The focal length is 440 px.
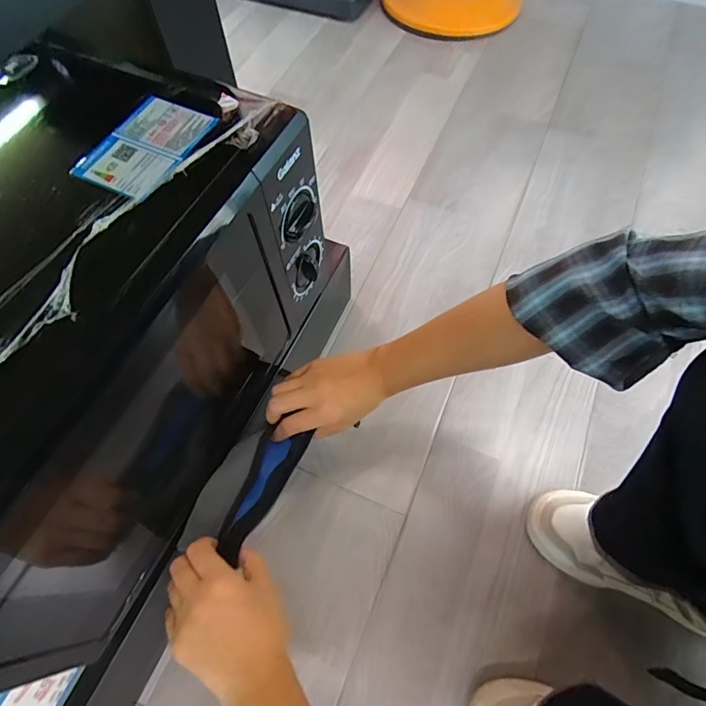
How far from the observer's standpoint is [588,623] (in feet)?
1.699

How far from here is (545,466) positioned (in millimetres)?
620

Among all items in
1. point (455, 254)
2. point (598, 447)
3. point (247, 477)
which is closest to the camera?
point (247, 477)

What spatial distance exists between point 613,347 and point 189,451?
1.290 ft

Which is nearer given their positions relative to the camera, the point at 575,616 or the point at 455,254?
the point at 575,616

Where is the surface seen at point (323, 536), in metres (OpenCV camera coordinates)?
(-0.038, 0.240, 0.569)

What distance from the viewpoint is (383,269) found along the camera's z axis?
783 mm

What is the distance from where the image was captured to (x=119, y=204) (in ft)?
0.993

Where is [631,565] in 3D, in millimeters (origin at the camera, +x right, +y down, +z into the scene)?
(252, 192, 395)

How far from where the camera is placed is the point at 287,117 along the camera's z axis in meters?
0.353

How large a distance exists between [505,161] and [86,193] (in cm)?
81.1

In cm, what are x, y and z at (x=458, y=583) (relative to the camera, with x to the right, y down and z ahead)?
(13.2, 28.7, 54.4)

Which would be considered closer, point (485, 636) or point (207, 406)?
point (207, 406)

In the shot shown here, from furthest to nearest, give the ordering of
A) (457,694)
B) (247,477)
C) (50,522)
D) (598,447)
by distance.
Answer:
(598,447), (457,694), (247,477), (50,522)

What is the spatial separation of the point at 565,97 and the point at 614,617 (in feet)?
3.118

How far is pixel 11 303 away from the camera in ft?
0.871

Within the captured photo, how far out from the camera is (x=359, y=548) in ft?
1.851

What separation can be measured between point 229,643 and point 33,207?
1.123ft

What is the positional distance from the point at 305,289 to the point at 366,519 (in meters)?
0.314

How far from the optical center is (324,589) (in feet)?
1.772

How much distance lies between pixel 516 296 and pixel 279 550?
0.426m

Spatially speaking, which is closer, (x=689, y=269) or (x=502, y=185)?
(x=689, y=269)

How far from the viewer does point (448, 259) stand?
0.781 m
